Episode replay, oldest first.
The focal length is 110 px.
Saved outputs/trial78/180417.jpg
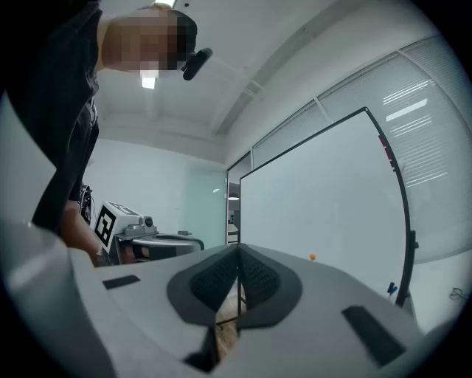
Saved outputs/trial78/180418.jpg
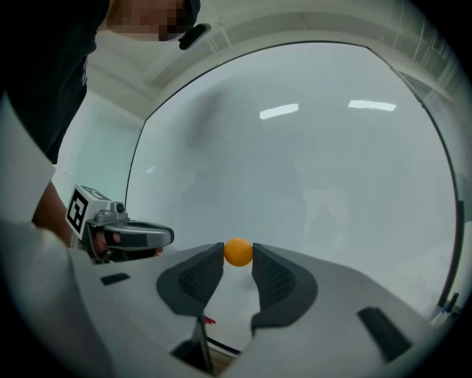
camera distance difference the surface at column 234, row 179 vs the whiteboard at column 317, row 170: 6 cm
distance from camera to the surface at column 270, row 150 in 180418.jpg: 18 cm
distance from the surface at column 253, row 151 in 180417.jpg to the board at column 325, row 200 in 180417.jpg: 137 cm
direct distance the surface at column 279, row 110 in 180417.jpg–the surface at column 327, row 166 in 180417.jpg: 116 cm
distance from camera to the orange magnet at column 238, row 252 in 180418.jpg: 10 cm
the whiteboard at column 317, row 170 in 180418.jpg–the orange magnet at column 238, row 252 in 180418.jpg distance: 15 cm
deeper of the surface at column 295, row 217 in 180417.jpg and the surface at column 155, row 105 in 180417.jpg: the surface at column 155, row 105 in 180417.jpg
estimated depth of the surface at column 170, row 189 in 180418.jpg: 27 cm
